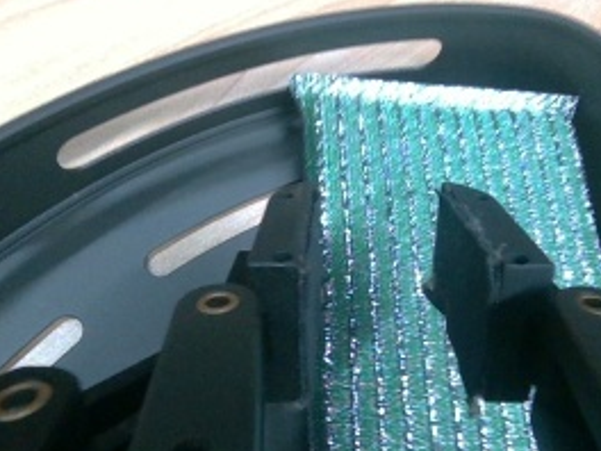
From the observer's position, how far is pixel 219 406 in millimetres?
55

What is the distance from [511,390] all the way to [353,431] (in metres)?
0.044

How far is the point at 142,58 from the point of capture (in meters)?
0.162

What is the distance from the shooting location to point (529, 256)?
73 mm

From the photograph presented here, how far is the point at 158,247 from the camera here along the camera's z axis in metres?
0.139

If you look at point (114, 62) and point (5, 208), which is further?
point (114, 62)

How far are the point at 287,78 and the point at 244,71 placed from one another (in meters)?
0.014

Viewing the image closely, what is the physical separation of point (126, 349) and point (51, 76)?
8.8cm

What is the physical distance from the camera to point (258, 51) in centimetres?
12.8

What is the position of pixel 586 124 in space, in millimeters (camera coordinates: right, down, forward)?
(91, -32, 150)

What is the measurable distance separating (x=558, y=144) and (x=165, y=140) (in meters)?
0.121

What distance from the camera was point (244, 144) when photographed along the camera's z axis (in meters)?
0.153

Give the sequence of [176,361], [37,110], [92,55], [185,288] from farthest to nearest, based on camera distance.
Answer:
[92,55], [185,288], [37,110], [176,361]

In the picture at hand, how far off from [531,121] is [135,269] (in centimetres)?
12.9

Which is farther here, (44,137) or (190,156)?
(190,156)

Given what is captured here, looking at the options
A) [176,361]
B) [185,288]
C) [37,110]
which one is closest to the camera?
[176,361]

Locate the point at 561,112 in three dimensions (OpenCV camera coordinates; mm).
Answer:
(86, -37, 156)

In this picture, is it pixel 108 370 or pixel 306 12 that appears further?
pixel 306 12

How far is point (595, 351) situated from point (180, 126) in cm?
11.9

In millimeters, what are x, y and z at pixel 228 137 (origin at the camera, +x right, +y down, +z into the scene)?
(-22, -27, 153)

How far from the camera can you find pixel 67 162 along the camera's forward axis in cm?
12.6

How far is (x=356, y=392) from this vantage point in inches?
4.18

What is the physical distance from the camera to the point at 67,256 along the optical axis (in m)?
0.135
